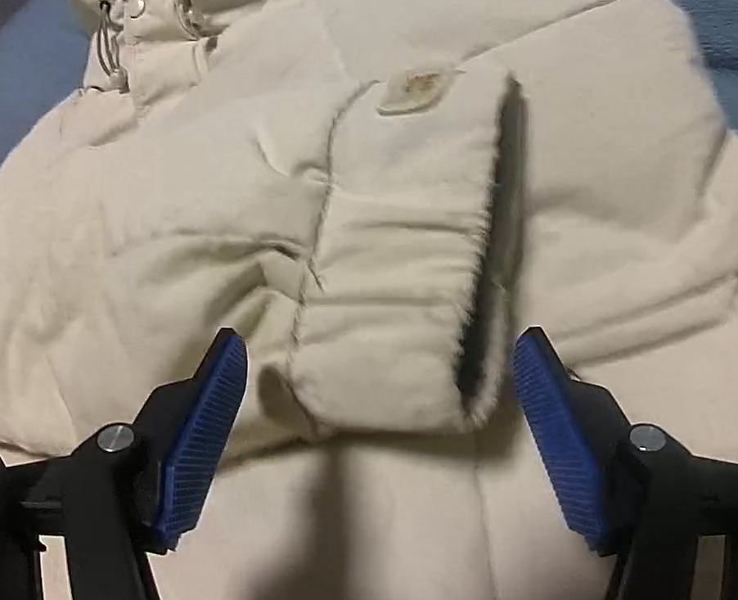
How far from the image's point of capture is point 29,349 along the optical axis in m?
0.21

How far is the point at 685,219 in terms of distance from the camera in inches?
5.01

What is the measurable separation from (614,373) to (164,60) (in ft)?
1.08

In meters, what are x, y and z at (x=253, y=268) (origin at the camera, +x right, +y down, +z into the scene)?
(-0.034, -0.009, 0.144)

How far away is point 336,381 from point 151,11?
0.32 metres

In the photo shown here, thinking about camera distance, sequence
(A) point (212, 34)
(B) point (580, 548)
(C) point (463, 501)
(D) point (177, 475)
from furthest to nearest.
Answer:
(A) point (212, 34) → (C) point (463, 501) → (B) point (580, 548) → (D) point (177, 475)

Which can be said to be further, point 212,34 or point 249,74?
point 212,34

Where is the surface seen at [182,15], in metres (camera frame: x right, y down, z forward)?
(-0.130, -0.188, 0.287)

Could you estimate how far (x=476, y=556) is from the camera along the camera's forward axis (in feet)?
0.40

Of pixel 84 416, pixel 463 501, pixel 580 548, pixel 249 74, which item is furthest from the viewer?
pixel 249 74

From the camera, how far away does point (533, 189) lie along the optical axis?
6.12 inches

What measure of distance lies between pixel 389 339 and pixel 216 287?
56 mm

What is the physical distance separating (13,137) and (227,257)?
20.67 inches

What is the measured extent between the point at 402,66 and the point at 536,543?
0.563 ft

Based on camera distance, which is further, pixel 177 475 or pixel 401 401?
pixel 401 401

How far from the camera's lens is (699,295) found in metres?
0.12

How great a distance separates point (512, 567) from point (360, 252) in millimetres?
94

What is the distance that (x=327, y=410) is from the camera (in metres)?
0.13

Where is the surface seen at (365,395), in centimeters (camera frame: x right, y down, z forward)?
(-0.1, 2.5, 12.8)

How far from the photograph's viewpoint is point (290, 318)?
14.2cm

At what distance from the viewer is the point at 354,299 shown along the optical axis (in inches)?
5.15

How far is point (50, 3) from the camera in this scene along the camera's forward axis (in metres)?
0.69

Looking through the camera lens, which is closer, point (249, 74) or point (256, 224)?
point (256, 224)
